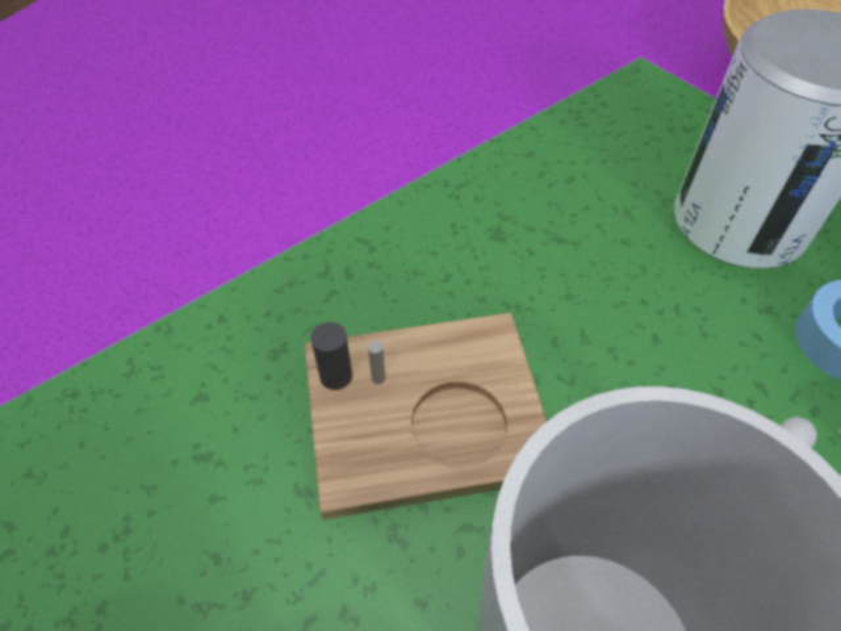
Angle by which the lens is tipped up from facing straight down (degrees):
37
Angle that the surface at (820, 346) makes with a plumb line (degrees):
0
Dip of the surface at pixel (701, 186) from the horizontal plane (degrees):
90
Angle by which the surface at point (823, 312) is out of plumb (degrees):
90
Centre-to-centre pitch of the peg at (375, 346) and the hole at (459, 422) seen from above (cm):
4
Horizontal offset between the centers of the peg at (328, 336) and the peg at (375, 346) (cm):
2
